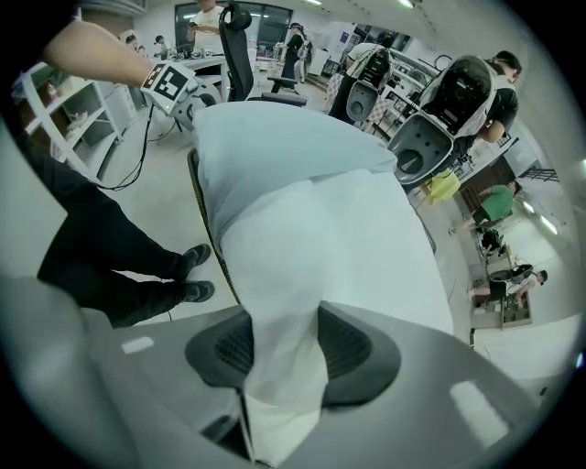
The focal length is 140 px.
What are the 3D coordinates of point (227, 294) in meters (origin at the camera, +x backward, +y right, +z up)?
(-0.774, -0.413, -0.373)

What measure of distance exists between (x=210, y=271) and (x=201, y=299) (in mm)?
179

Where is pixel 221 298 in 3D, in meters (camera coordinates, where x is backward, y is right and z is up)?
(-0.744, -0.444, -0.387)

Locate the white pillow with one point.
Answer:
[349, 248]

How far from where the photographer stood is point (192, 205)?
912 millimetres

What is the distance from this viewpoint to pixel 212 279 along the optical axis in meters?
0.772

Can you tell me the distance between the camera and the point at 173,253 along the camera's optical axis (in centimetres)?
59.4

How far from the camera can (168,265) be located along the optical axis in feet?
1.724

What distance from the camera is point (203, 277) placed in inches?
29.58

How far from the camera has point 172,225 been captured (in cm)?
82.4

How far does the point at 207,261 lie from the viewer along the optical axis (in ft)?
2.610

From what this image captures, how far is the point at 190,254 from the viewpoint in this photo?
28.05 inches
